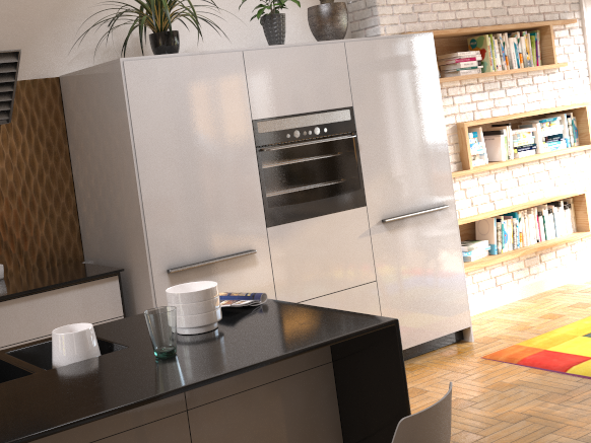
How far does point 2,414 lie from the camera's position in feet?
7.89

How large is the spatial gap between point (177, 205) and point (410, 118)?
1.76 meters

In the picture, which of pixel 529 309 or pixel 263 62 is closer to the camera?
pixel 263 62

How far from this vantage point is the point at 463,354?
5.75 meters

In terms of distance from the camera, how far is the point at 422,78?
5.71 meters

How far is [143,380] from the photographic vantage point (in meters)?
2.57

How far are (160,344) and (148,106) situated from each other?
201 cm

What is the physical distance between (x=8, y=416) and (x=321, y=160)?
3.10 meters

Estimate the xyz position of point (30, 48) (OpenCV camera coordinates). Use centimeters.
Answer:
(-149, -98, 492)

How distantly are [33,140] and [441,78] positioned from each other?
2.96 metres

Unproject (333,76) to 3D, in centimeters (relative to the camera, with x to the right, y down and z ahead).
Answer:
(22, -85, 526)

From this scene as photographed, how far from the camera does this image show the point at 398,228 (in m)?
5.59

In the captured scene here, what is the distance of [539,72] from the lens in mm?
7186

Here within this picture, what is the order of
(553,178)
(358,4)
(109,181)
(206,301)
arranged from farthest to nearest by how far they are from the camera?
(553,178)
(358,4)
(109,181)
(206,301)

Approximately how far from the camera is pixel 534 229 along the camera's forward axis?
23.7ft

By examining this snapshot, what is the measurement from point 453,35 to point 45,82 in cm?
325

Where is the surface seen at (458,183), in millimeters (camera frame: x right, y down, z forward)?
(1166, -278, 6631)

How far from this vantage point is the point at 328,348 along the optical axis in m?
3.23

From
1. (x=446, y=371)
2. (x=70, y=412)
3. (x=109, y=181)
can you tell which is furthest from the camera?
(x=446, y=371)

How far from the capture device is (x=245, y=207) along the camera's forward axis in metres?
4.89

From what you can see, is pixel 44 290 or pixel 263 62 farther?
pixel 263 62

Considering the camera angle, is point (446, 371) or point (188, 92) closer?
point (188, 92)

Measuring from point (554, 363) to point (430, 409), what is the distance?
3.27m
